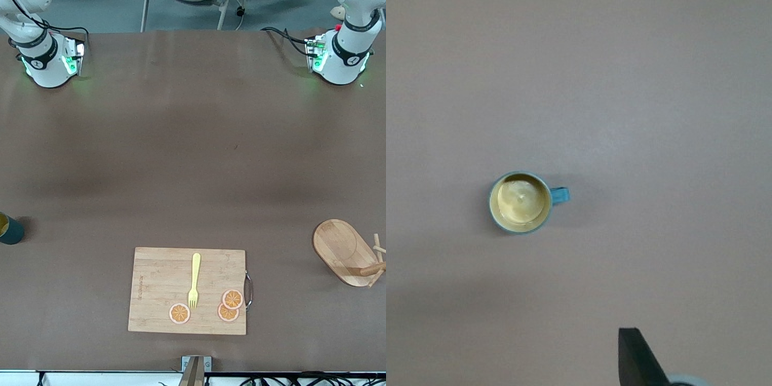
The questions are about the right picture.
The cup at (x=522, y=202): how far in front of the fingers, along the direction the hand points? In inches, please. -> around 16.7 inches
